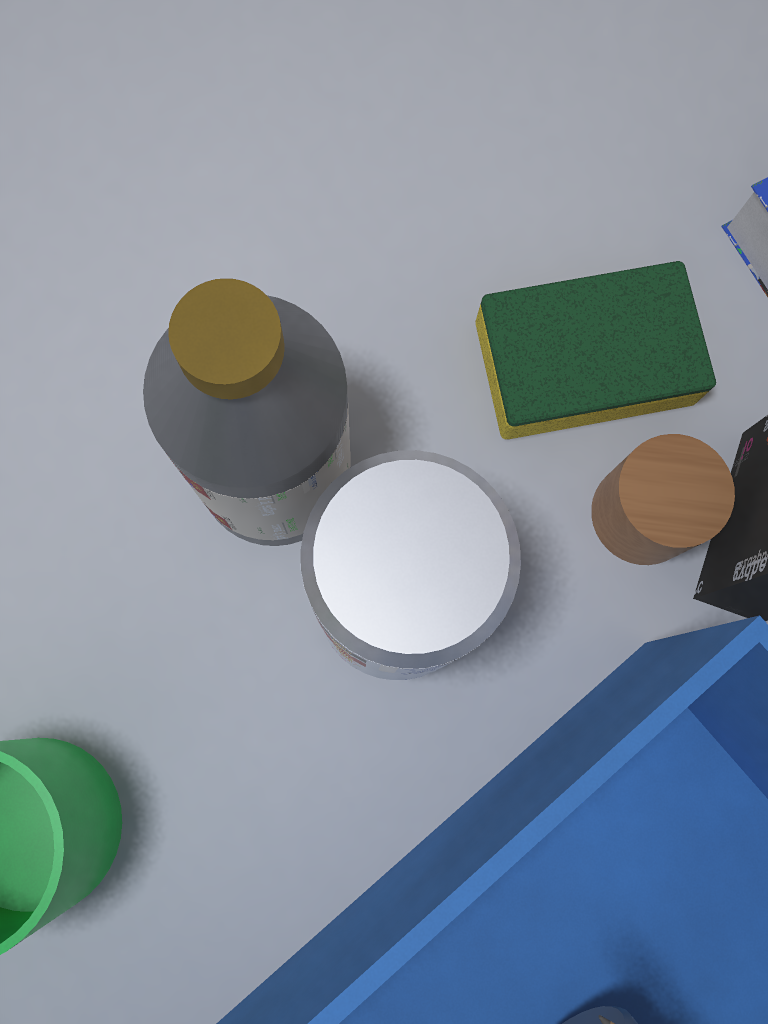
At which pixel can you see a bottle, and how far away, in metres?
(250, 407), 0.283 metres

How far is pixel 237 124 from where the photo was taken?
0.453m

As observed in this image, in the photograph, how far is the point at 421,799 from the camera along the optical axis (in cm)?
39.7

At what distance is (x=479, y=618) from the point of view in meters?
0.289

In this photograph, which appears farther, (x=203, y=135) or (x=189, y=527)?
(x=203, y=135)

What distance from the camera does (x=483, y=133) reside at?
455 millimetres

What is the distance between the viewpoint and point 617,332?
40.9 centimetres

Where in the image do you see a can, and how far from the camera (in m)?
(409,563), 0.292 m

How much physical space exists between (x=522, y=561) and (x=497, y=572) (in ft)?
0.416

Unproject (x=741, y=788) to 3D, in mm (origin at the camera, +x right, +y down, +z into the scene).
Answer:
(143, 111, 398)

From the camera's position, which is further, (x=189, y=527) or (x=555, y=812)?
(x=189, y=527)

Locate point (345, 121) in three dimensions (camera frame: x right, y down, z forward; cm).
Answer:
(-1.8, -17.9, 45.5)

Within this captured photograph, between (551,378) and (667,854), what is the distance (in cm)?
19.5

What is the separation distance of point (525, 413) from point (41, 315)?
21.4cm

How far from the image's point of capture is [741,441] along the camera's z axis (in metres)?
0.426

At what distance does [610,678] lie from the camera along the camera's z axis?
39.7cm

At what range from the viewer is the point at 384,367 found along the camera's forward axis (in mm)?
432

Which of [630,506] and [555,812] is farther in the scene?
[630,506]

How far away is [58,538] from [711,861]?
0.967ft
